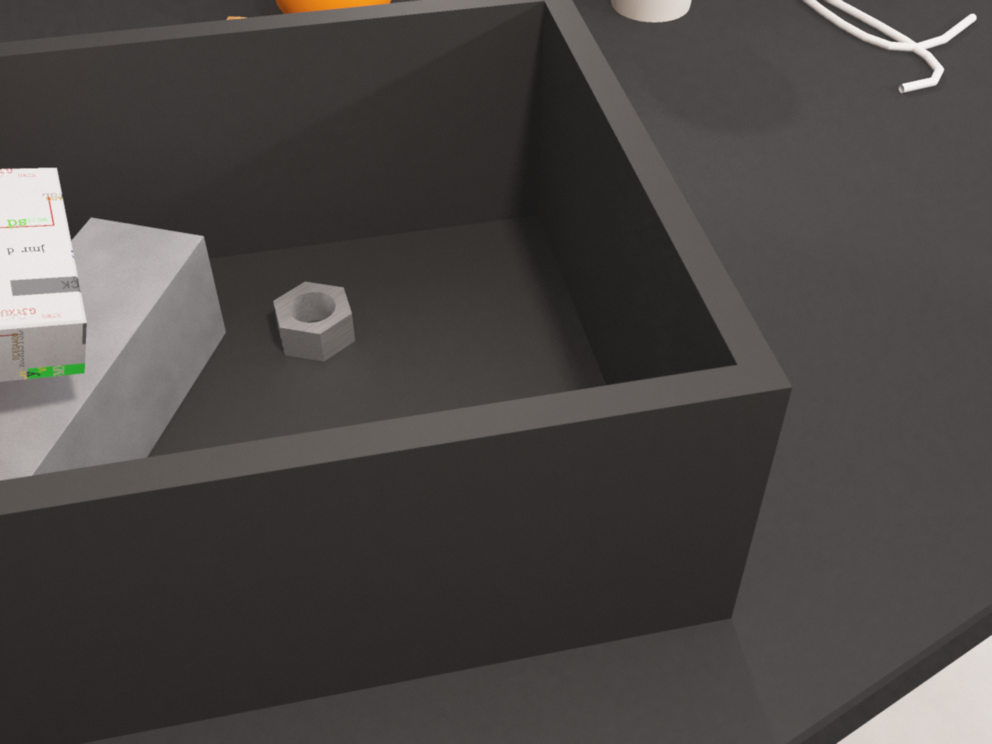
I need to know which is nearer the camera, the nut at [310, 309] or the point at [730, 498].
The point at [730, 498].
I need to know which is nearer the camera, the point at [88, 403] or the point at [440, 227].
The point at [88, 403].
From this vantage point, how far off is the point at [235, 70]?
48.6 cm.
Quick one: depth of the point at [573, 332]?
51.3 cm.
Depth of the point at [483, 290] from the viewer?
53.4 cm.
Estimate how far the point at [295, 194] lies from the point at [440, 227] in the physical scene.
7.6 cm.
How far off is the nut at [310, 309] from the point at [483, 290]?
8.2 cm.
